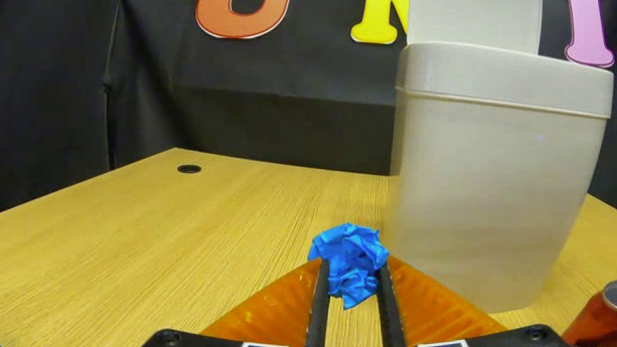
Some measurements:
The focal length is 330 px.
### Camera distance of point <188, 234>?
around 41.2 cm

### i need the depth for point <430, 10>
around 32.0 cm

### What distance separates point <193, 305> from point <263, 124>?
around 55.0 cm

### Distance, point <430, 10> to point <522, 290>?
around 37.6 cm

### Estimate depth: point <392, 225>.
around 26.9 cm

